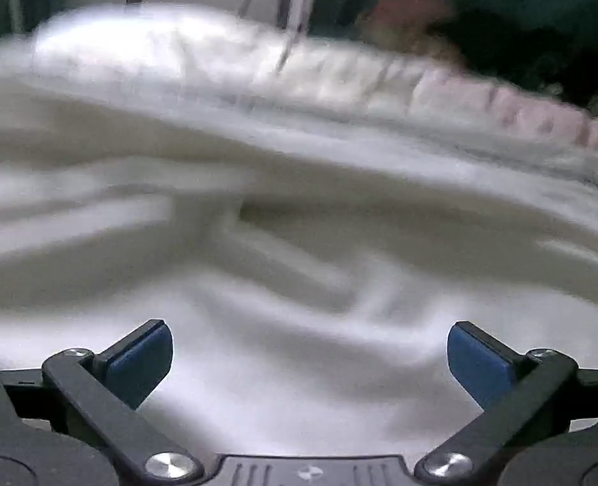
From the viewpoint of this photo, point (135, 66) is 480 millimeters away.
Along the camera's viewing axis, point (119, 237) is 276 millimeters out.
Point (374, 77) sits 623 millimeters from the camera.
